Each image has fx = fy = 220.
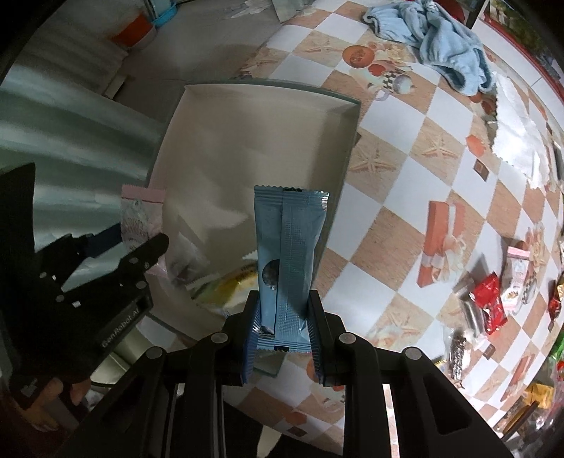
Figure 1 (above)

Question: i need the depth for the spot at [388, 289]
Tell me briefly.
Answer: The depth is 19.8 centimetres.

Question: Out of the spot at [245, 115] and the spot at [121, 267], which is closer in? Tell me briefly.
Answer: The spot at [121, 267] is nearer.

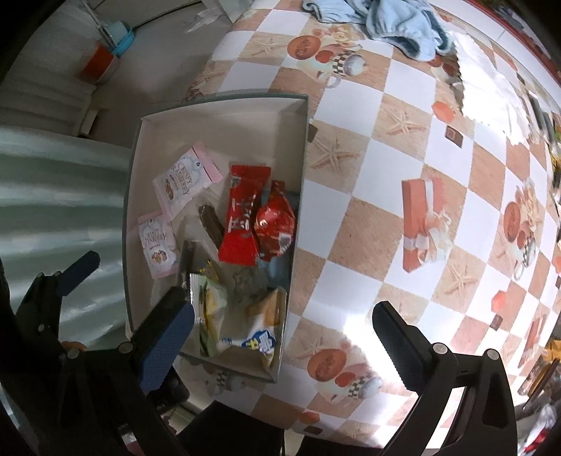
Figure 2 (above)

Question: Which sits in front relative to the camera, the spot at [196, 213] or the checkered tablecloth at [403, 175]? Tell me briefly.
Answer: I'd say the checkered tablecloth at [403, 175].

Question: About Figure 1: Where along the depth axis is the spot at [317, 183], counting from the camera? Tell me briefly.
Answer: The camera is 20.3 centimetres from the spot at [317, 183].

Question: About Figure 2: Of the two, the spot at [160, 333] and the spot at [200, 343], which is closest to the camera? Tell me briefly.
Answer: The spot at [160, 333] is closer.

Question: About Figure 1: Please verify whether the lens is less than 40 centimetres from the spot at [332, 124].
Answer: yep

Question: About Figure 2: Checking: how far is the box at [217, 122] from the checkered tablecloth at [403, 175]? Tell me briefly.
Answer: I'd say 20.3 centimetres.

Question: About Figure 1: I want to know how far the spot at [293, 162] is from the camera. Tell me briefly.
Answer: I'd estimate 20.7 centimetres.

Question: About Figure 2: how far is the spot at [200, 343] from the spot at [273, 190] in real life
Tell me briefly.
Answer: Somewhere around 17.4 centimetres.

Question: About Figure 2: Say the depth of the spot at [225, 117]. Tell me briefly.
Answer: Roughly 20.6 centimetres from the viewpoint.

